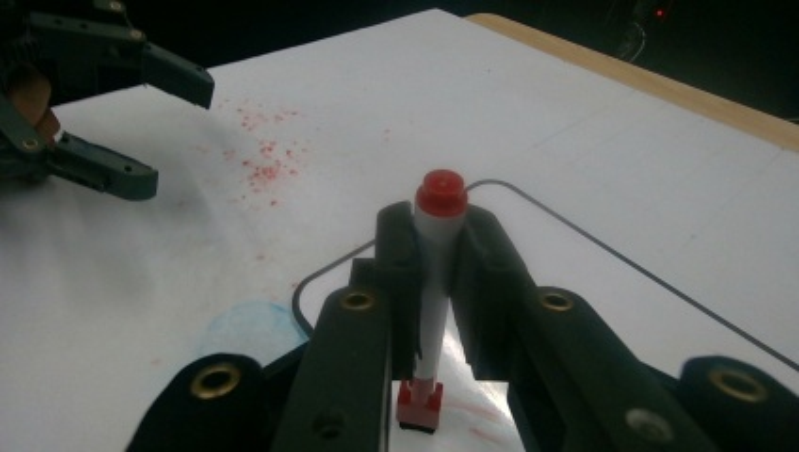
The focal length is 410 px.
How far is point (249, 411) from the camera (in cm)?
5.5
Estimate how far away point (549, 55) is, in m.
0.43
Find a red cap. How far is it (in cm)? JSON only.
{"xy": [441, 198], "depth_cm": 8.8}
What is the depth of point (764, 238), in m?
0.24
